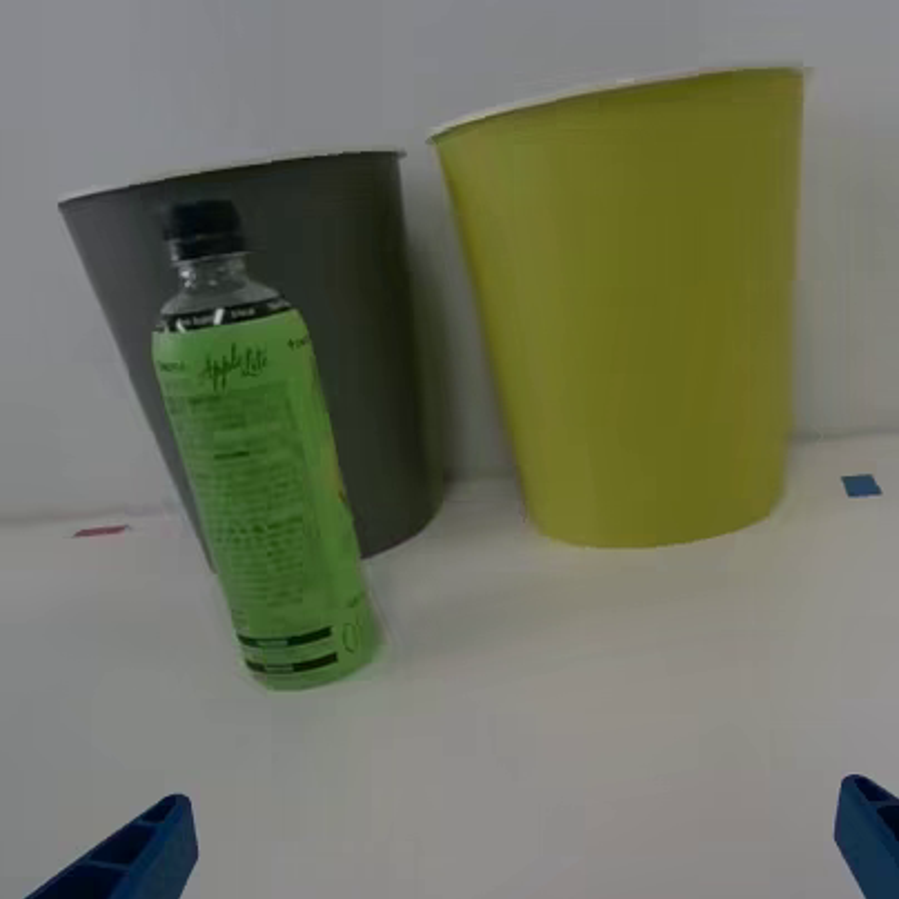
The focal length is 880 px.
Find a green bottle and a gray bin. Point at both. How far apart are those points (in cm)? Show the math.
Green bottle: pixel (241, 386), depth: about 34.0 cm
Gray bin: pixel (341, 241), depth: about 46.8 cm
Offset in the image plane: about 10.4 cm
Depth offset = 46.8 - 34.0 = 12.8 cm
Straight-line distance = sqrt(offset in the image plane^2 + depth offset^2) = sqrt(10.4^2 + 12.8^2) = 16.5 cm
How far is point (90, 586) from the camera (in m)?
0.57
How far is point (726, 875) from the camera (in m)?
0.25
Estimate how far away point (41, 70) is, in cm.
57.4
